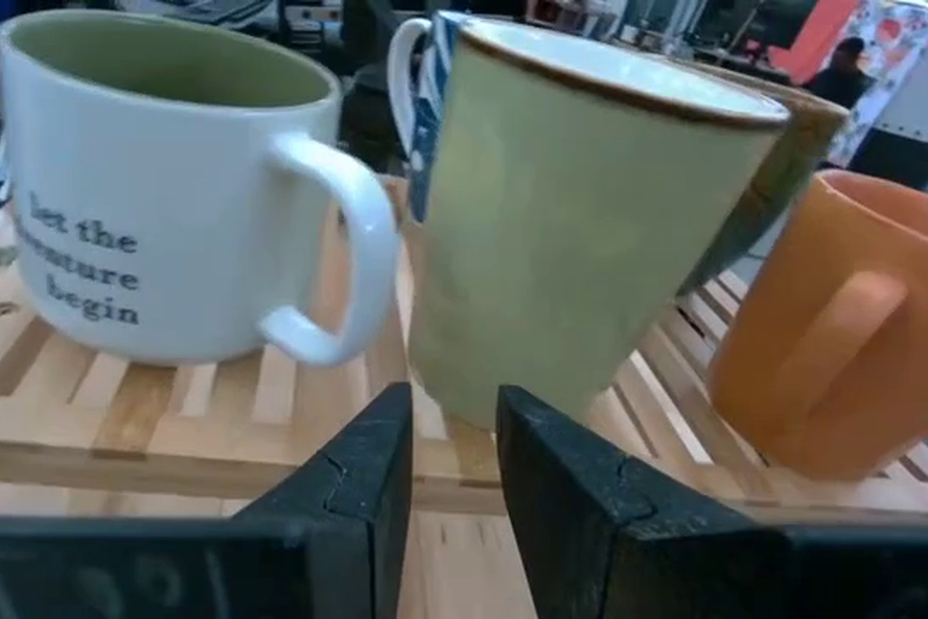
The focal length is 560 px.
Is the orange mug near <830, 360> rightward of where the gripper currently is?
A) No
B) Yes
B)
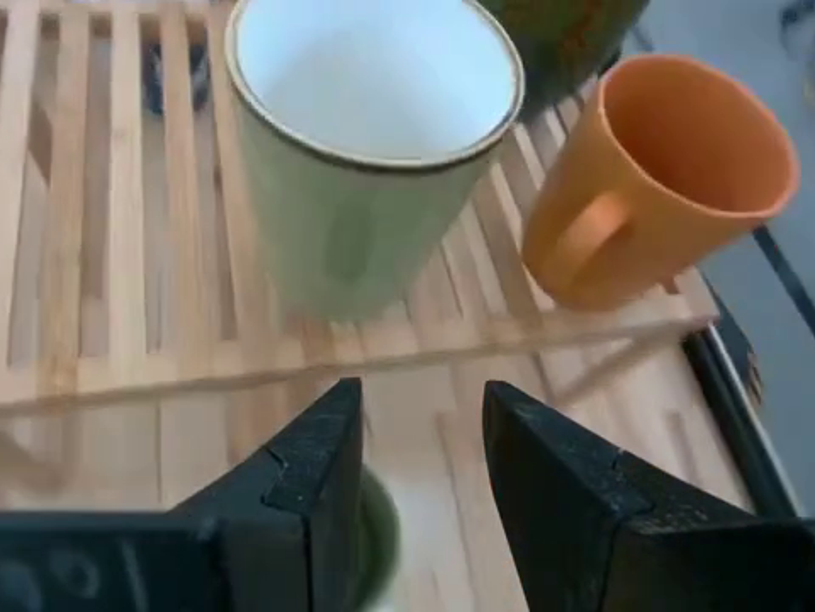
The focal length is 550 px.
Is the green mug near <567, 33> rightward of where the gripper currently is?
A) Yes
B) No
A)
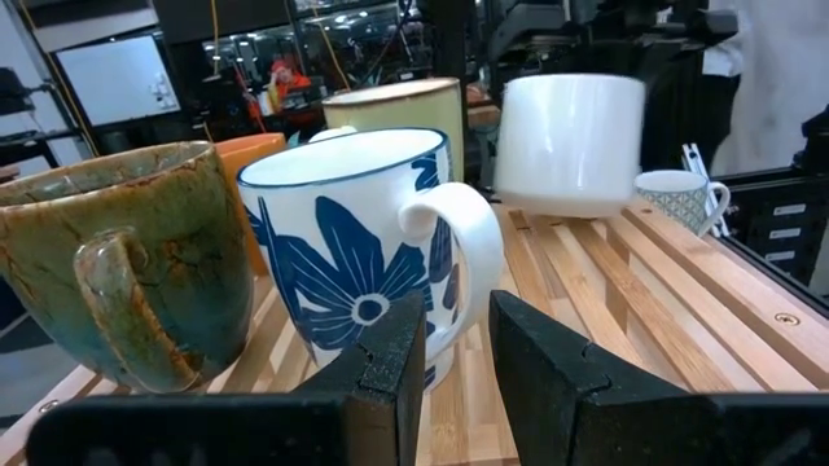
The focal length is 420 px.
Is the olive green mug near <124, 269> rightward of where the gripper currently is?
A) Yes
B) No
B)
